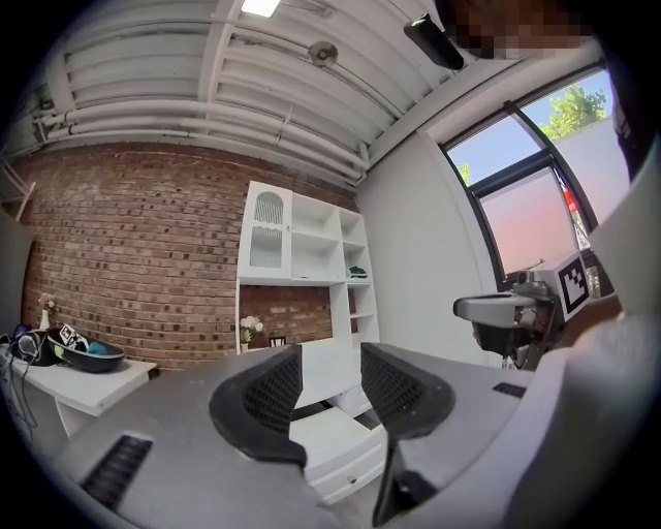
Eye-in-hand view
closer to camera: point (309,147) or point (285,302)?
Point (285,302).
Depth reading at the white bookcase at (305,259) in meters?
1.32 m.
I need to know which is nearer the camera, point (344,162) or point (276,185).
Point (276,185).
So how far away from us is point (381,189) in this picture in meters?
1.79 m.
